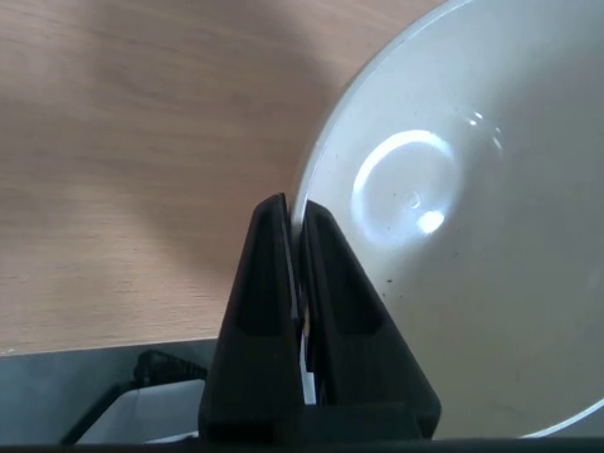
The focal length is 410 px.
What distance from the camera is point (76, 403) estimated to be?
78.7 centimetres

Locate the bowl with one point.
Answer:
(502, 214)

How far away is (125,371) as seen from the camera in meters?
0.84

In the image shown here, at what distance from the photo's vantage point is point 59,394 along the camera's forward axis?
77.2 cm

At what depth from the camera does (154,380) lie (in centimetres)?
88.1

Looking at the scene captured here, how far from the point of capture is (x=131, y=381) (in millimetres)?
850

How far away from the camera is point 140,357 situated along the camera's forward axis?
85.9cm
